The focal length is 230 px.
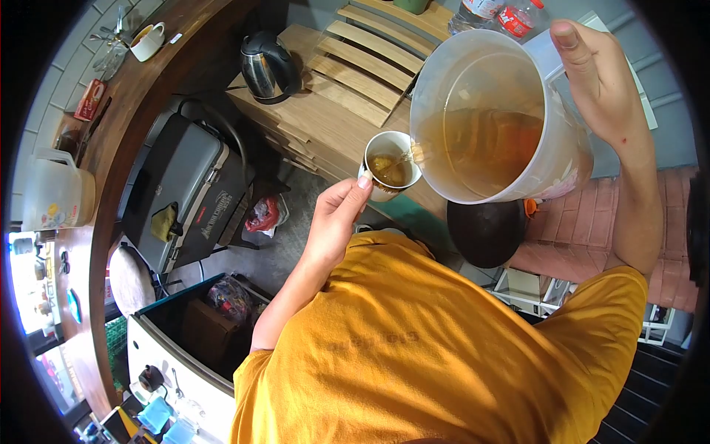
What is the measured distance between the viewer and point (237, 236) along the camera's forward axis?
38.63 inches

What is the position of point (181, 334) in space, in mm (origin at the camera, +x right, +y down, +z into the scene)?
(-867, 517, 776)

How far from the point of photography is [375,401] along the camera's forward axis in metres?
0.136

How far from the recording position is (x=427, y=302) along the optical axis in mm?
229

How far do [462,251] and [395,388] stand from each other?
0.584m

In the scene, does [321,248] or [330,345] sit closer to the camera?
[330,345]

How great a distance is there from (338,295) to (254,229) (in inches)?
39.93

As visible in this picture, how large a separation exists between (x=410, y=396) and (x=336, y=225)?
0.183m

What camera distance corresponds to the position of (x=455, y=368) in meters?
0.149

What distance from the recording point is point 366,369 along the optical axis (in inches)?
6.47

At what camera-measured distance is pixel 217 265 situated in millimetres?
1381

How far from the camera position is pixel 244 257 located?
1.335 meters

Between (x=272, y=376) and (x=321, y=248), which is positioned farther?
(x=321, y=248)

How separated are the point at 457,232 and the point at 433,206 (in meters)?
0.111

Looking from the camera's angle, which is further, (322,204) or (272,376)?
(322,204)

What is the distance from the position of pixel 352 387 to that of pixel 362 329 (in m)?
0.064

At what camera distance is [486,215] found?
2.182 ft

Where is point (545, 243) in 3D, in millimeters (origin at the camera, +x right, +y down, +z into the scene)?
(632, 48, 573)

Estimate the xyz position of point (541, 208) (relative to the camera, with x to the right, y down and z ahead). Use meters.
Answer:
(0.690, -0.076, 0.650)

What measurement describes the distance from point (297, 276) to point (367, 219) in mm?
1201

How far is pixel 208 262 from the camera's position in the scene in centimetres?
140.0
